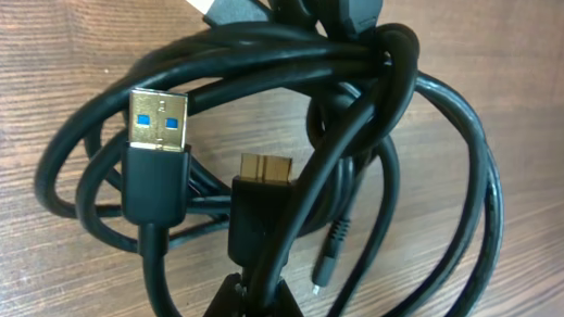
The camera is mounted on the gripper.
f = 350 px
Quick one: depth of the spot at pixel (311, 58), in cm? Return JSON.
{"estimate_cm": 8.9}
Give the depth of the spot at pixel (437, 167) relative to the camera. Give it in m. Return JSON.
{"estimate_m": 0.311}
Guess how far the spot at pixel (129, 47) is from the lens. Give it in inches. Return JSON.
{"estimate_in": 6.7}
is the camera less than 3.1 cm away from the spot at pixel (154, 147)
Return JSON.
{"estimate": false}
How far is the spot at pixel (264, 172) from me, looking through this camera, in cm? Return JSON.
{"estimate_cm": 9.6}
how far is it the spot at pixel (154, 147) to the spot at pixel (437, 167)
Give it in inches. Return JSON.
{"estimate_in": 11.3}
